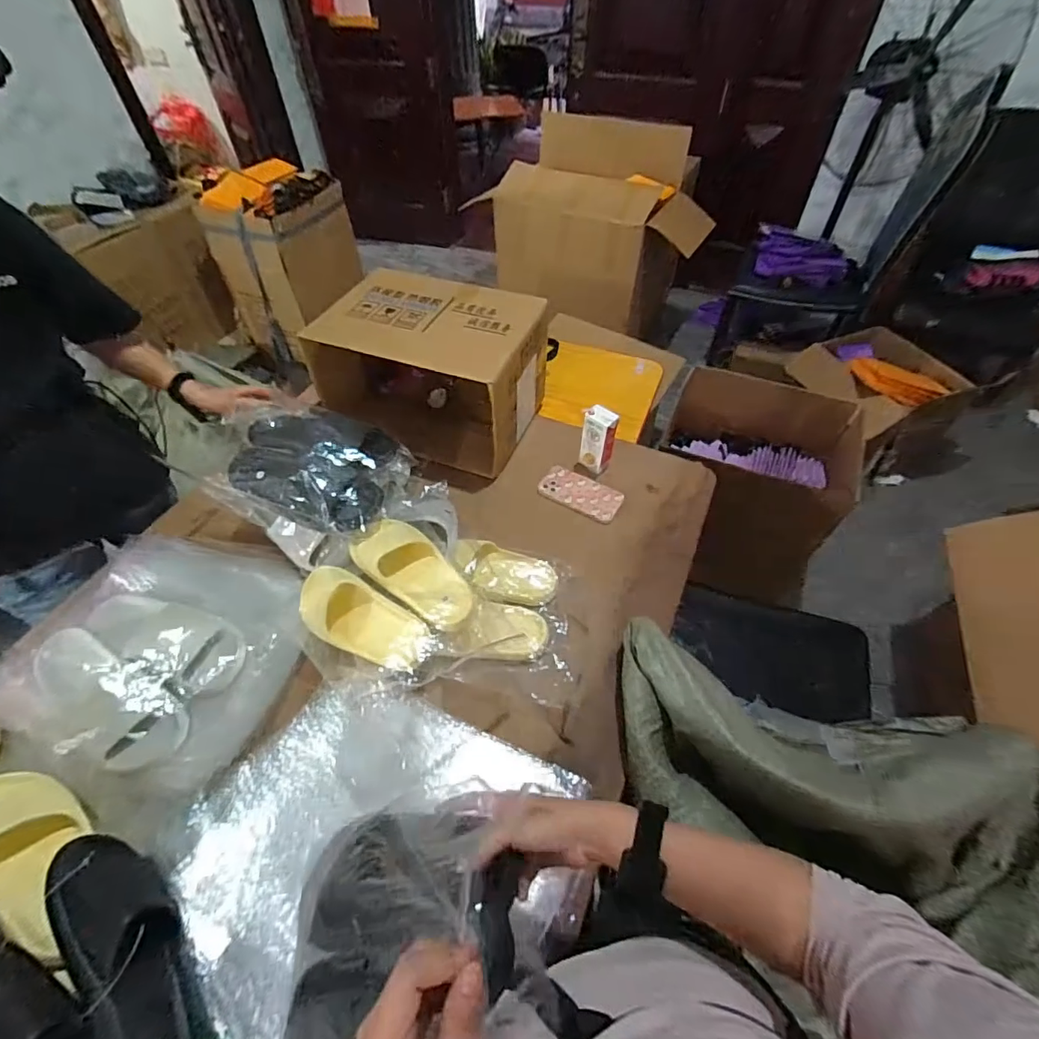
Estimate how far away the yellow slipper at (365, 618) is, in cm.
75.4
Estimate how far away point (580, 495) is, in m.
0.955
